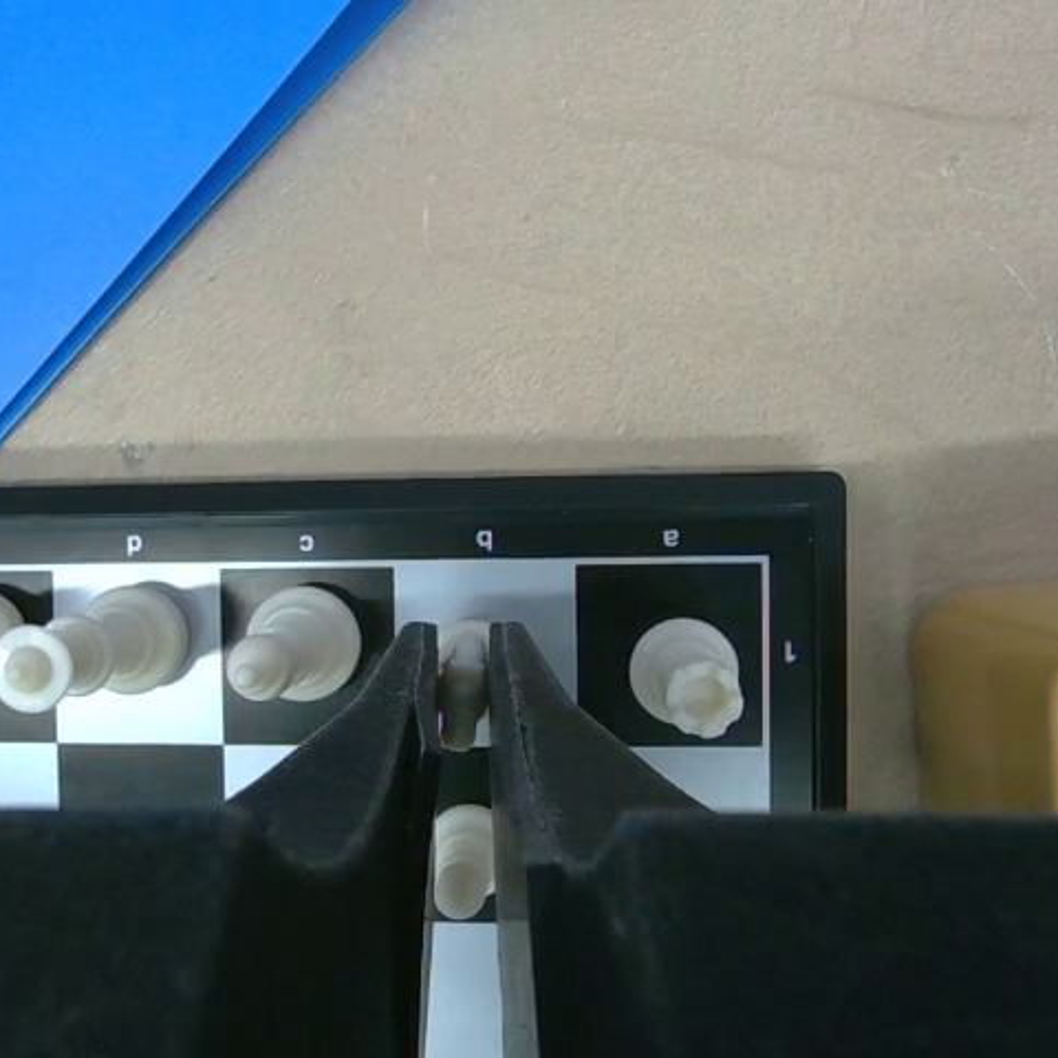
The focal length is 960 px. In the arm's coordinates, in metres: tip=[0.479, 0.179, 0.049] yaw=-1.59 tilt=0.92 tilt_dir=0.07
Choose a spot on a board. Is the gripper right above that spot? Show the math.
Board: at (583, 556)
Going straight down, the gripper lands at: (486, 628)
Offset right in the picture ≈ 0.019 m
Offset up in the picture ≈ 0.013 m
Picture right, in the arm's axes = (cos(yaw), sin(yaw)) = (cos(-1.59), sin(-1.59)) = (-0.019, -1.000)
Picture up, in the arm's axes = (-sin(yaw), cos(yaw)) = (1.000, -0.019)
Move = offset right · picture right + offset up · picture up = 0.019 · (-0.019, -1.000) + 0.013 · (1.000, -0.019) = (0.013, -0.019) m
New position = tip + move = (0.479, 0.179) + (0.013, -0.019) = (0.492, 0.160) m
Distance to move = √(0.013² + (-0.019)²) = 0.023 m
Lined up (within 0.02 m)? 0.023 ≥ 0.02, so no
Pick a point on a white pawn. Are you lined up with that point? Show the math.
White pawn: at (296, 655)
Going straight down, the gripper lands at: (486, 628)
Offset right in the picture ≈ -0.029 m
Offset up in the picture ≈ -0.004 m
Picture right, in the arm's axes = (cos(yaw), sin(yaw)) = (cos(-1.59), sin(-1.59)) = (-0.019, -1.000)
Picture up, in the arm's axes = (-sin(yaw), cos(yaw)) = (1.000, -0.019)
Move = offset right · picture right + offset up · picture up = -0.029 · (-0.019, -1.000) + (-0.004) · (1.000, -0.019) = (-0.003, 0.029) m
New position = tip + move = (0.479, 0.179) + (-0.003, 0.029) = (0.476, 0.208) m
Distance to move = √((-0.003)² + 0.029²) = 0.029 m
Lined up (within 0.02 m)? 0.029 ≥ 0.02, so no
